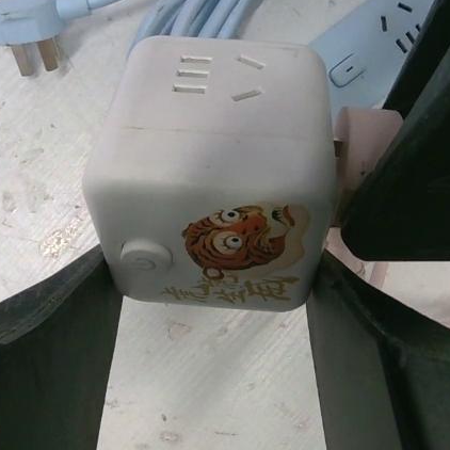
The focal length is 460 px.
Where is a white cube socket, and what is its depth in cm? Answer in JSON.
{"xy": [210, 188], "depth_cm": 9.7}
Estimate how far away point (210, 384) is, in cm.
25.2
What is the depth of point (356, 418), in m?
0.086
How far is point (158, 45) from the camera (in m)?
0.125
